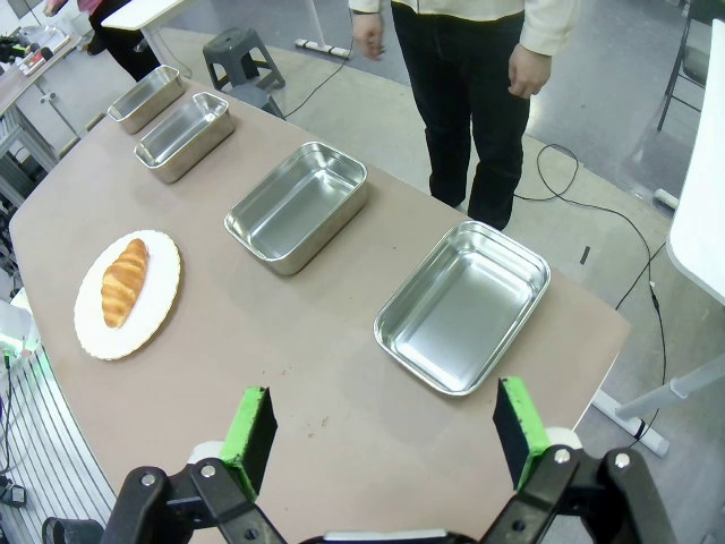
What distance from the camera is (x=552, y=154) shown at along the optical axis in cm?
166.6

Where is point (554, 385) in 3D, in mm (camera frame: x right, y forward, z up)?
(212, 411, -117)

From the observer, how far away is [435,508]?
0.374m

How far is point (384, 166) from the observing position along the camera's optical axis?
1.826 metres

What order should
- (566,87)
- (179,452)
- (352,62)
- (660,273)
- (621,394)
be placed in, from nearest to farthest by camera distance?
(179,452)
(621,394)
(660,273)
(566,87)
(352,62)

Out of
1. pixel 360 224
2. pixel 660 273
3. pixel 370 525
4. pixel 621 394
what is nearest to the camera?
pixel 370 525

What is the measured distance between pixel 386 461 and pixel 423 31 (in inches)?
32.81

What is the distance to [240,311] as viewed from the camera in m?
0.527

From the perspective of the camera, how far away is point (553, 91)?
1.867m

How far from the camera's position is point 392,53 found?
2.248 meters

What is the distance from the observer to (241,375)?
484 millimetres

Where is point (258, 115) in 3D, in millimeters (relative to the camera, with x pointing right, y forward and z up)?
(-197, 713, 311)

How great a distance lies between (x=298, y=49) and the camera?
247.8 centimetres

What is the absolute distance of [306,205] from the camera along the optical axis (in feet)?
1.919

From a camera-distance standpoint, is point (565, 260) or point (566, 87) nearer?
point (565, 260)

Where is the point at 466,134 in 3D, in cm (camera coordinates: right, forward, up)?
(32.9, 122.7, 46.6)

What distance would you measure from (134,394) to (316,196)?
0.390 metres

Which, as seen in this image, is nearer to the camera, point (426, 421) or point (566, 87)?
point (426, 421)

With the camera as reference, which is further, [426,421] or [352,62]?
[352,62]

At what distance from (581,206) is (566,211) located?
7.6 centimetres

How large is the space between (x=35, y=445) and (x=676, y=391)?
58.34 inches

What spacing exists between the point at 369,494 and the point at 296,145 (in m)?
0.534

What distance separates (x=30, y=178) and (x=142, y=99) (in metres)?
1.733
